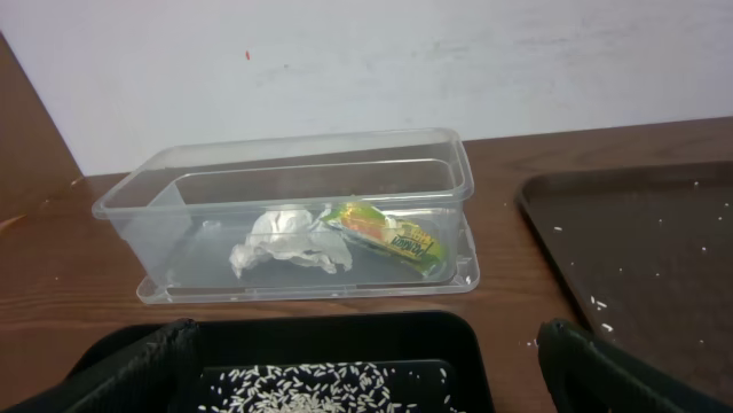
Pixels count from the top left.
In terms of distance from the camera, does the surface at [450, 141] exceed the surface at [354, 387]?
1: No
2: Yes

2

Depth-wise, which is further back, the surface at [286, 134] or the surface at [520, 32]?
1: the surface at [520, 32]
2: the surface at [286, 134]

2

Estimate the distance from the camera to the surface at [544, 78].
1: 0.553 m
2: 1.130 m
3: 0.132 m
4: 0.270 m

1

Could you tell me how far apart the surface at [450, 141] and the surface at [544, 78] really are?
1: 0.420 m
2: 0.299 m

2

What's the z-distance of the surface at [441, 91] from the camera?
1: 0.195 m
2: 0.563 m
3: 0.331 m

2

